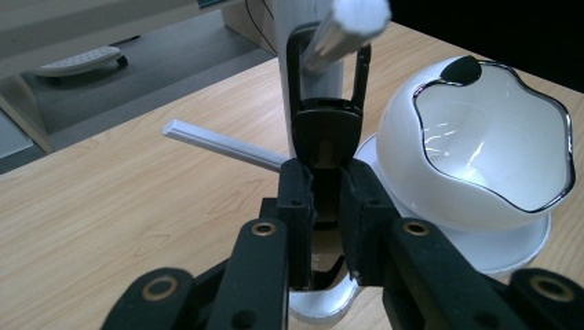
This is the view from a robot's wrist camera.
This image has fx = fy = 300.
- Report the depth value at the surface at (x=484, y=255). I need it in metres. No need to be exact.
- 0.22 metres
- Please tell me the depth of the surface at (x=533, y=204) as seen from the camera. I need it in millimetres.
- 199 millimetres
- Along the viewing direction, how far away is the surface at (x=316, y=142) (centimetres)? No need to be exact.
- 10 centimetres
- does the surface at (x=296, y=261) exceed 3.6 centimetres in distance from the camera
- yes
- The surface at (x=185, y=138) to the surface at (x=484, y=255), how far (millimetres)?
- 232 millimetres
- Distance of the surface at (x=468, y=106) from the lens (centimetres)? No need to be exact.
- 26 centimetres
